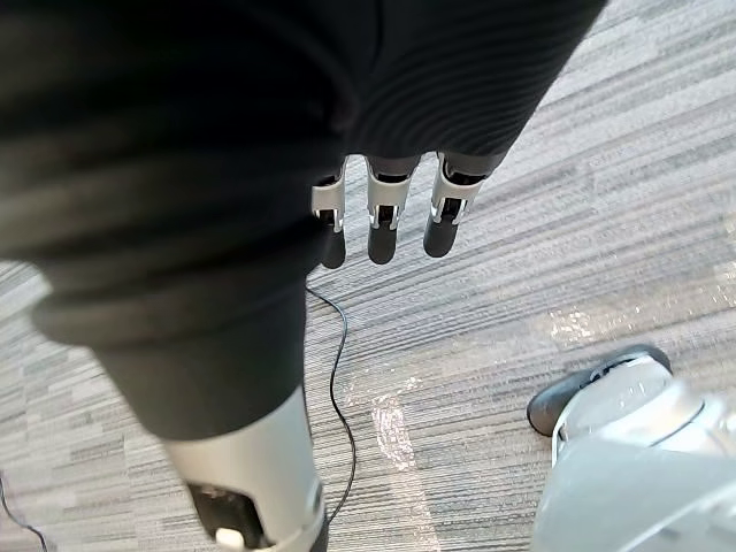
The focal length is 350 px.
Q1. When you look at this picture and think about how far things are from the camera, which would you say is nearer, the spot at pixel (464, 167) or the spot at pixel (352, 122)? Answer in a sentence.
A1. The closer one is the spot at pixel (352, 122).

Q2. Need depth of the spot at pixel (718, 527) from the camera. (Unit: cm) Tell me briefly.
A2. About 16.6 cm from the camera.

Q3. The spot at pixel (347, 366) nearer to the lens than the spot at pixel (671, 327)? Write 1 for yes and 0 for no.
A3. 0

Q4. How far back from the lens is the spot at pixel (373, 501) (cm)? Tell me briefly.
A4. Roughly 61.3 cm from the viewpoint.

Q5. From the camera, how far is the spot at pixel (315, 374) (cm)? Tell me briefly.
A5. About 67.2 cm.

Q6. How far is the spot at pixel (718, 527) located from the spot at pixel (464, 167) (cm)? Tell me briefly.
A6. About 21.9 cm.

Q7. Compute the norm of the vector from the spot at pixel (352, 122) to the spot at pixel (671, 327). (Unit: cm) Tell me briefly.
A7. Just about 59.7 cm.

